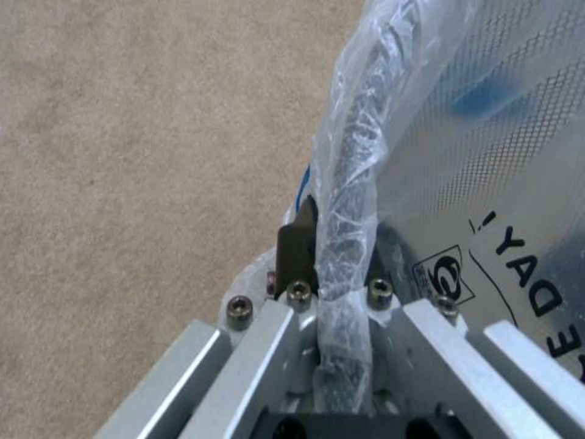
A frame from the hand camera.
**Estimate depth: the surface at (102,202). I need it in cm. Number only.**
42.0

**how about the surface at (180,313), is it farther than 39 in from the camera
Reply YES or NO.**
NO.

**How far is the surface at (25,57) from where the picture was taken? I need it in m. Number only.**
0.469

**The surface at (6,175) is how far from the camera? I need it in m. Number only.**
0.414

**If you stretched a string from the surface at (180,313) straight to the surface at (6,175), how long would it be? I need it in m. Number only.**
0.294

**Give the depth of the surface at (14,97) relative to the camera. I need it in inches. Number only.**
17.6

